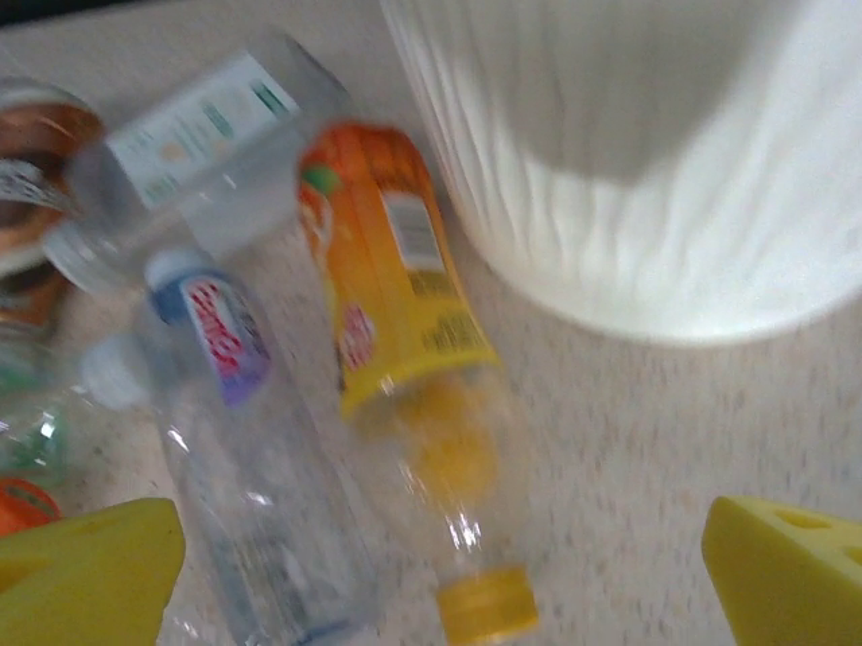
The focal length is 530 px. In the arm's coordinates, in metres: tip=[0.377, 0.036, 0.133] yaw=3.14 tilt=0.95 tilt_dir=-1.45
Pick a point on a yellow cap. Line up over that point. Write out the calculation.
Yellow cap: pixel (486, 604)
Going straight down, the gripper lands at: (495, 564)
Offset right in the image: about 0.000 m
Offset up in the image: about -0.014 m
Image right, in the arm's axes = (cos(yaw), sin(yaw)) = (cos(3.14), sin(3.14)) = (-1.000, 0.002)
Image up, in the arm's axes = (-sin(yaw), cos(yaw)) = (-0.002, -1.000)
Move = offset right * image right + offset up * image up = 0.000 * (-1.000, 0.002) + (-0.014) * (-0.002, -1.000) = (0.000, 0.014) m
New position = tip + move = (0.377, 0.036) + (0.000, 0.014) = (0.377, 0.050) m
Distance to move = sqrt(0.000^2 + 0.014^2) = 0.014 m
Already lined up (within 0.02 m)? 0.014 < 0.02, so yes
